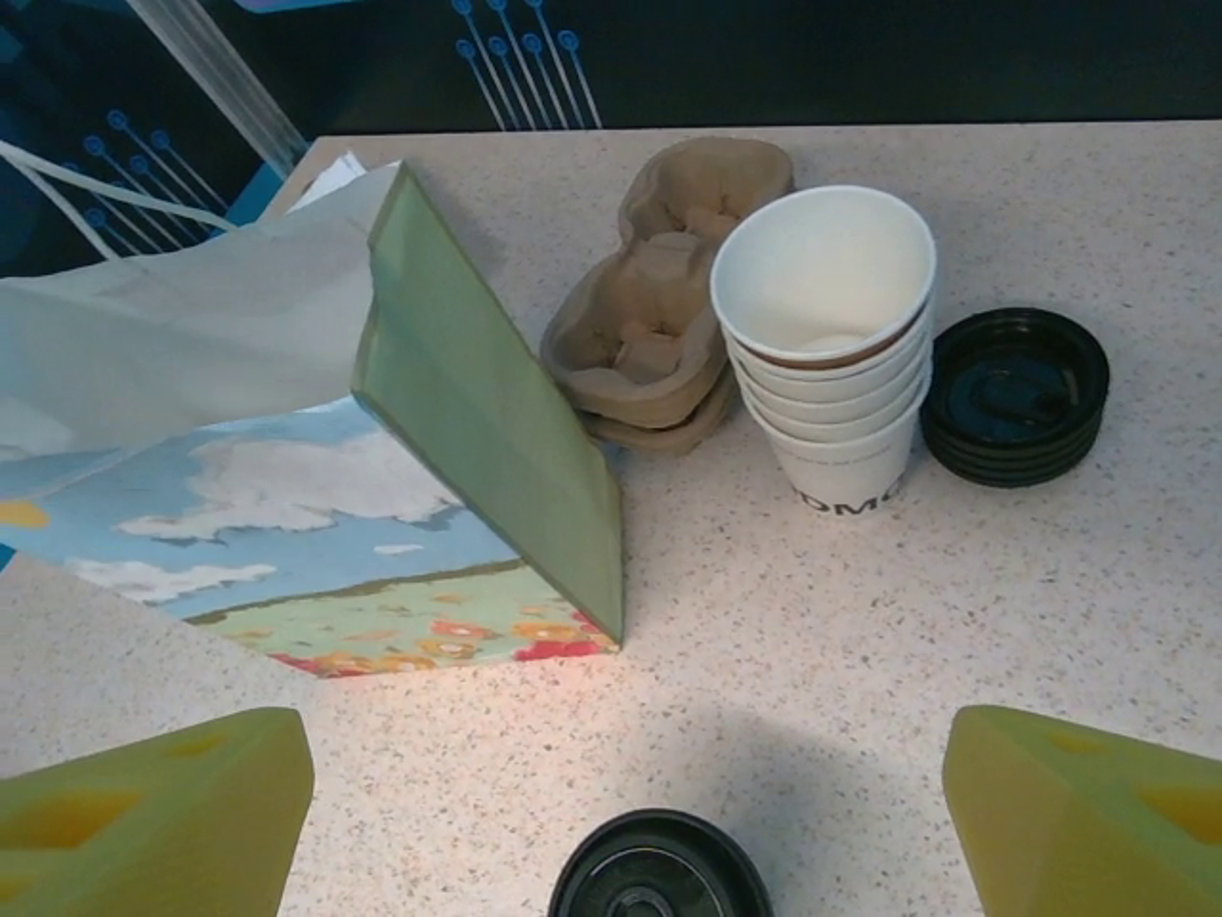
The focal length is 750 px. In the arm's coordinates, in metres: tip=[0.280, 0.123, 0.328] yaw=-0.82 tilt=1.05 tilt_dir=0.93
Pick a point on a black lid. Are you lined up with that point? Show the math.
Black lid: pixel (1012, 415)
Where the gripper would land if it went straight down: (827, 883)
Offset right in the image ≈ 0.131 m
Offset up in the image ≈ 0.212 m
Image right, in the arm's axes = (cos(yaw), sin(yaw)) = (cos(-0.82), sin(-0.82)) = (0.682, -0.731)
Image up, in the arm's axes = (-sin(yaw), cos(yaw)) = (0.731, 0.682)
Move = offset right · image right + offset up · image up = 0.131 · (0.682, -0.731) + 0.212 · (0.731, 0.682) = (0.244, 0.049) m
New position = tip + move = (0.280, 0.123) + (0.244, 0.049) = (0.524, 0.172) m
Length of the move = √(0.244² + 0.049²) = 0.249 m
Lined up (within 0.02 m)? 0.249 ≥ 0.02, so no
